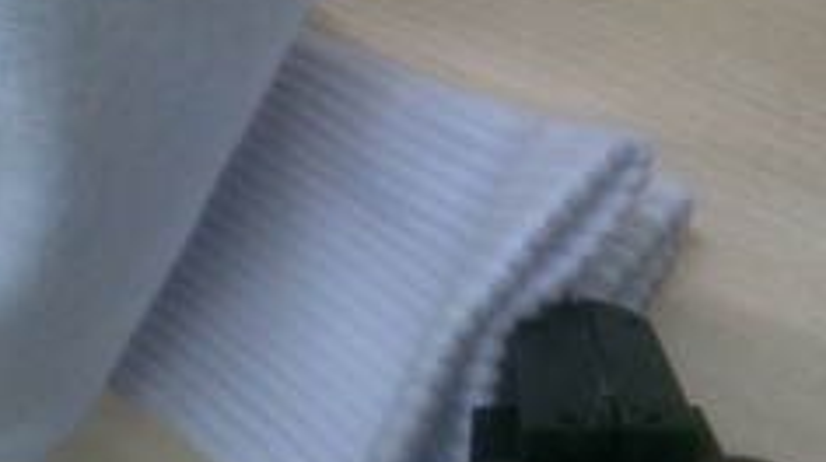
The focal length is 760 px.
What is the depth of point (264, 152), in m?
0.13
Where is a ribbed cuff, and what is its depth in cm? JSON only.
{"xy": [379, 327], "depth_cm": 10.5}
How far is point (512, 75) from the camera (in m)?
0.14
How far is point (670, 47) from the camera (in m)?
0.13
